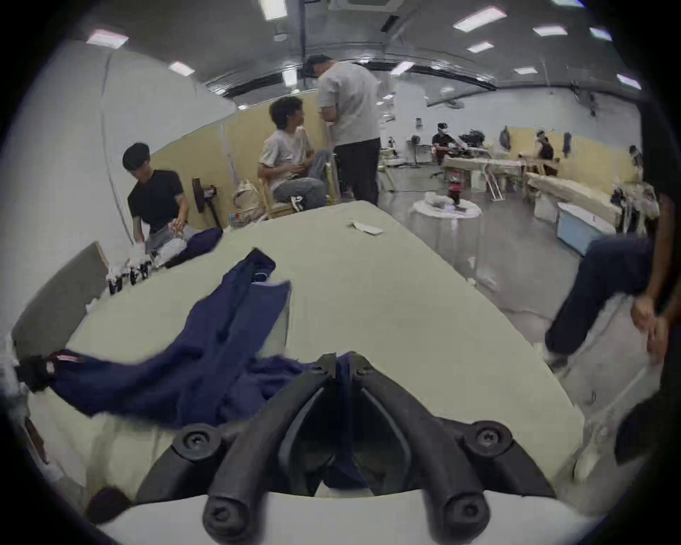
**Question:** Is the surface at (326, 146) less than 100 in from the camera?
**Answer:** yes

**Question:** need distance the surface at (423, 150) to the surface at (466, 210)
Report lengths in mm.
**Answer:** 6821 mm

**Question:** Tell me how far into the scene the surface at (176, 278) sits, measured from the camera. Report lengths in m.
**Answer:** 0.622 m

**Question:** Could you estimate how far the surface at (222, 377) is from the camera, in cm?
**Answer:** 22.1 cm

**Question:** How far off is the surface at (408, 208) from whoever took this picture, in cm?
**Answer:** 234.0 cm

